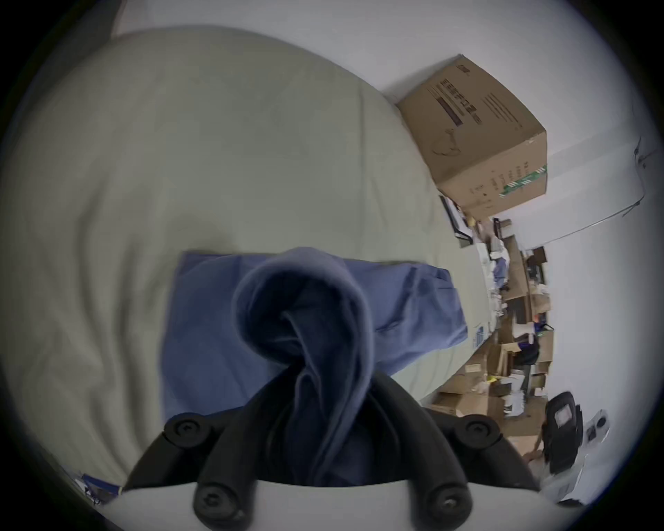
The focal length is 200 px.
Find which of the point at (464, 219) and the point at (178, 238) lies farther from the camera.
The point at (464, 219).
Could you estimate how far the point at (487, 170) is from the camera?
I'd estimate 513 mm.
Now determine: the point at (398, 290) or the point at (462, 175), which is farther from the camera?
That would be the point at (462, 175).
Pick the nearer of the point at (486, 254) and the point at (451, 349).
It looks like the point at (451, 349) is nearer.
I'm wondering how far the point at (487, 170) is from the point at (464, 219).
I'd say 258 mm.
